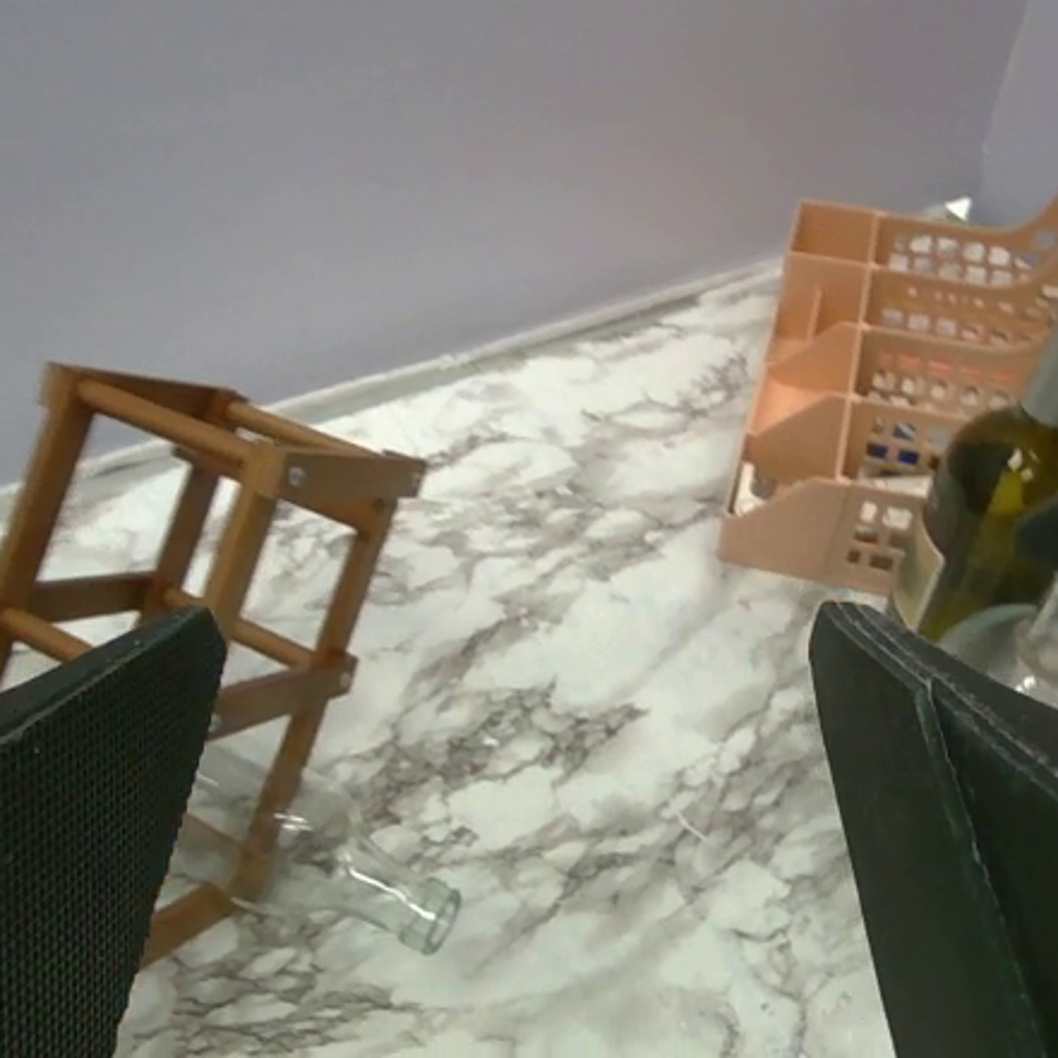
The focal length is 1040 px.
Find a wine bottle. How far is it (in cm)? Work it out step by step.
Location: (317, 867)
Endpoints: (306, 913), (343, 791)
Apparent size = √((343 - 306)² + (913 - 791)²) = 127 px
Physical size ≈ 6.5 cm
Distance from the camera = focal length · physical size / apparent size = 1040 · 6.5 / 127 = 53.2 cm
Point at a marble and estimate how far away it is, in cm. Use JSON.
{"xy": [572, 740], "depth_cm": 58.9}
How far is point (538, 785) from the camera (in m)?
0.568
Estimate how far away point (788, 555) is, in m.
0.665
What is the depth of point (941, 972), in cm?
10.4
